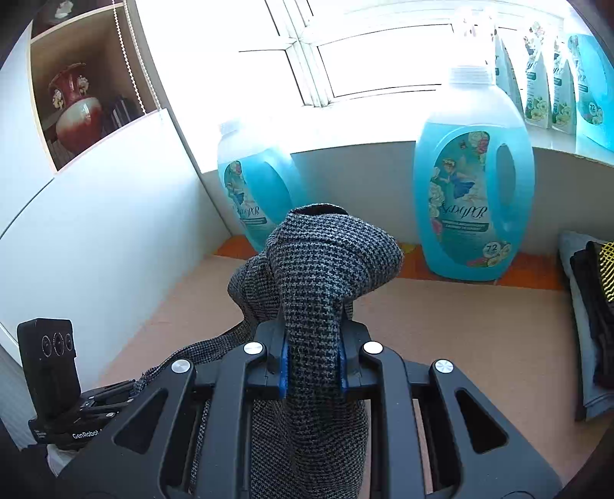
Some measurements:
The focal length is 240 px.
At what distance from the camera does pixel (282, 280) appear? 10.2 centimetres.
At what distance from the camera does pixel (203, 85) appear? 49.1 centimetres.
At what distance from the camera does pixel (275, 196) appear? 39.1 centimetres.
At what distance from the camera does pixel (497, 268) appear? 25.2 centimetres.
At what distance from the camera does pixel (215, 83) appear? 51.9 centimetres.
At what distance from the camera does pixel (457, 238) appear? 25.9 centimetres.
